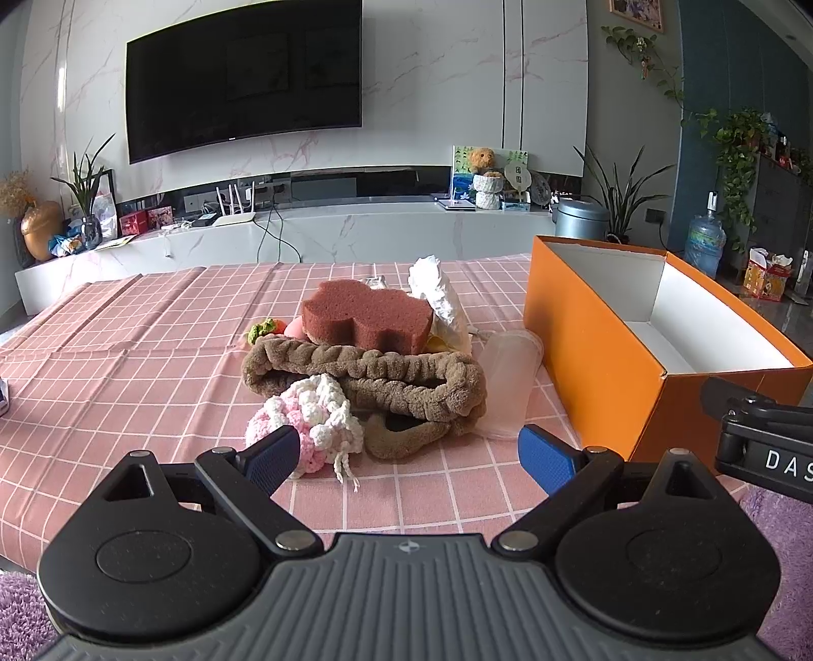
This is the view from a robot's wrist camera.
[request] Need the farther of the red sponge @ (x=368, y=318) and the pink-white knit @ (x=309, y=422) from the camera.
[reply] It's the red sponge.
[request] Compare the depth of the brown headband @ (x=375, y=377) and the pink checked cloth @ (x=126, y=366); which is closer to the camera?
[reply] That's the brown headband.
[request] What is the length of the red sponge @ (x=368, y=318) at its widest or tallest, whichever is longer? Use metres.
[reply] Maybe 0.123m.
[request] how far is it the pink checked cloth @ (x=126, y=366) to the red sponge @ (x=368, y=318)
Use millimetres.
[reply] Around 344mm.
